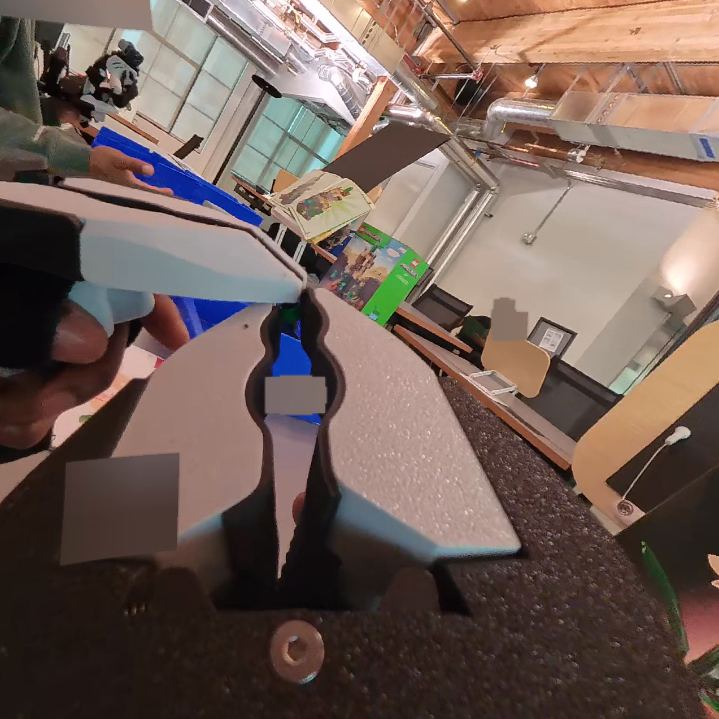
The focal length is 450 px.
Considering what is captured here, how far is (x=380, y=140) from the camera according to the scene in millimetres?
1305

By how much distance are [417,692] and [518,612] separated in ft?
0.060

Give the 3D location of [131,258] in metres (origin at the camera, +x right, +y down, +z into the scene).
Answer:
(-0.055, -0.024, 0.099)

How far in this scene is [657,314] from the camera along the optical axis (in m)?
5.166

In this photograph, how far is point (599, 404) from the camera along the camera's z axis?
2.829 metres

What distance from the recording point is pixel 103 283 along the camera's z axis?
10.0cm

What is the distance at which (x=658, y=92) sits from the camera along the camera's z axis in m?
4.161

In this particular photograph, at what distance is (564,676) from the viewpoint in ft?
0.175

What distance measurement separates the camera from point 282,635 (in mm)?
52

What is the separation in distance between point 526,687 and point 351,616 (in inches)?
0.74

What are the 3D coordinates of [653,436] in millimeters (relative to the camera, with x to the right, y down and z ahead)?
(258, 66, 459)

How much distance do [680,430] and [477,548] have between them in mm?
455

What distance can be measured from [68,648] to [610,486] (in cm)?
48.7

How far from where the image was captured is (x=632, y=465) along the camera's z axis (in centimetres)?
45.5

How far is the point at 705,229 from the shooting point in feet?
15.558

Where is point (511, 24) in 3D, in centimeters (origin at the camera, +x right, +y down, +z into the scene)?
(132.2, -307.8, 420.6)

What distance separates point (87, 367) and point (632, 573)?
0.143 meters

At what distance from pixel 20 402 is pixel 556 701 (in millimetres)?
153
